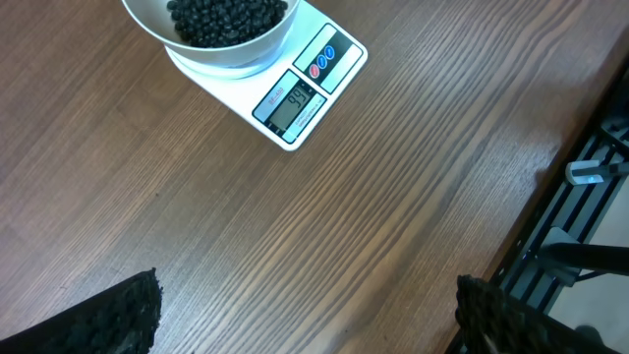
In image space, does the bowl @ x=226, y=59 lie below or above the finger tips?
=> Above
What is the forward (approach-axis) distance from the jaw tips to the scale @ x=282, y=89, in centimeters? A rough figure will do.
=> ~28 centimeters
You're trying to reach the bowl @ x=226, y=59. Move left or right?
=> Left
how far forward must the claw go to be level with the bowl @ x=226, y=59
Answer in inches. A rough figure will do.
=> ~9 inches
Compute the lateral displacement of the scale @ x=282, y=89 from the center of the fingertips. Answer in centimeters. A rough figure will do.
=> Left by 4 centimeters
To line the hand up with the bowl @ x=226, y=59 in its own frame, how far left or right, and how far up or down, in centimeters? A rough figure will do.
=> Left by 8 centimeters, then up by 4 centimeters
